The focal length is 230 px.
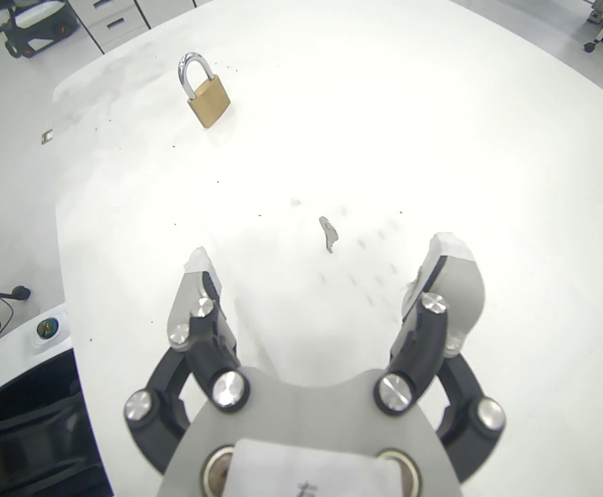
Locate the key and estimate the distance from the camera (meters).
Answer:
(327, 233), 0.171 meters

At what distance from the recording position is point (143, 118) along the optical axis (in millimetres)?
274

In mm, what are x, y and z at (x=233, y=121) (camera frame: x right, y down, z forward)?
(-77, -128, 243)

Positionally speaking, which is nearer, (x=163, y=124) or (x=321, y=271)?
(x=321, y=271)

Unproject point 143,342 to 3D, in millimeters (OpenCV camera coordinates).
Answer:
(-123, 81, 163)

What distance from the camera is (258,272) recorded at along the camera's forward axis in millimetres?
167

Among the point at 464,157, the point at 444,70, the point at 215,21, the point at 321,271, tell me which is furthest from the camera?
the point at 215,21

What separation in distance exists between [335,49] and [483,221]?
272 millimetres

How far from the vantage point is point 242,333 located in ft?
0.501

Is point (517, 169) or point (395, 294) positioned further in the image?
point (517, 169)

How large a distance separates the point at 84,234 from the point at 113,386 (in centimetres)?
15.5

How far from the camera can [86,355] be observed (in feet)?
0.548

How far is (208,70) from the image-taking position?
22.3 centimetres

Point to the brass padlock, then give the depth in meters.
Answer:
[206,96], 0.227 meters

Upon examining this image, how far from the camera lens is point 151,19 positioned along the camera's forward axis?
1.610m

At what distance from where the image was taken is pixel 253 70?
0.277 metres

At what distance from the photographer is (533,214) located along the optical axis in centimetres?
15.8

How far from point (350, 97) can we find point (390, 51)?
0.325ft

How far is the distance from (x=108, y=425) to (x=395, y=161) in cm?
30.8
